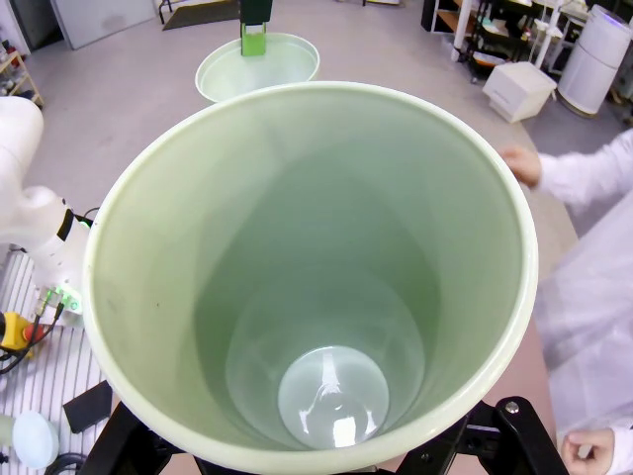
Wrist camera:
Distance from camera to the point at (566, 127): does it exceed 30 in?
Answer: Yep
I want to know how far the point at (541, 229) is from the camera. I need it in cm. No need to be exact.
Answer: 159 cm
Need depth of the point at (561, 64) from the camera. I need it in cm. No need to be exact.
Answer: 237 cm
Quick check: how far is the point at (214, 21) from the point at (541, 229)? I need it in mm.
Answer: 3119 mm
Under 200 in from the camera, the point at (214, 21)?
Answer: Yep
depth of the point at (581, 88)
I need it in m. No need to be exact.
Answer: 2.02 m
